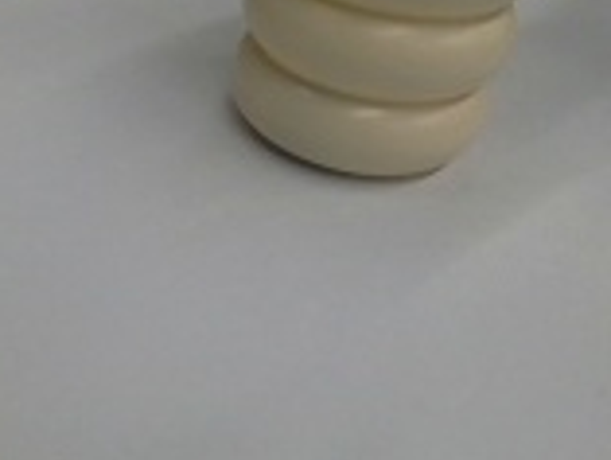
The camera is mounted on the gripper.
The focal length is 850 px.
> Given 0.21 metres, is point 21,118 nearer the camera than that? Reply YES or NO.
NO
> Distance from point 550,21 to point 535,243? In m, please. Round it.
Roughly 0.21 metres.
> In terms of depth, which comes first from the camera: point 289,122 or point 550,21?
Point 289,122, I think.
